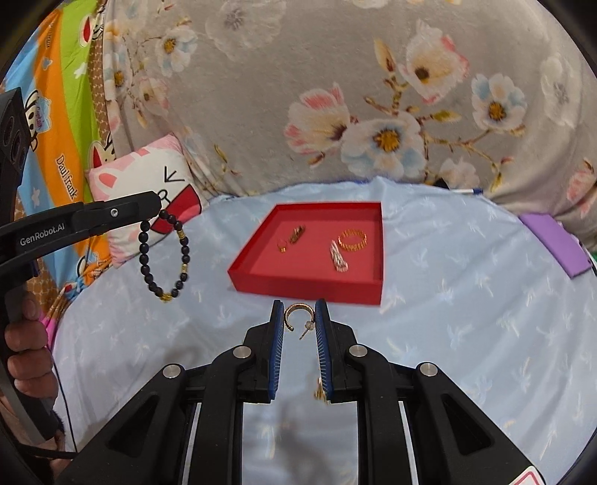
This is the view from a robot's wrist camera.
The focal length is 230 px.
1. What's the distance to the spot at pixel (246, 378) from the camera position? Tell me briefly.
Around 6.5 centimeters.
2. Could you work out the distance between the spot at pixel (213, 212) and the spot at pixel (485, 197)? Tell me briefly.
Around 78.2 centimeters, point to point.
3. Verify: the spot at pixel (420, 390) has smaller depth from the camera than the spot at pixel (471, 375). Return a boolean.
True
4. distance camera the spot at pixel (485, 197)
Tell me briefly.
Roughly 46.7 centimeters from the viewpoint.
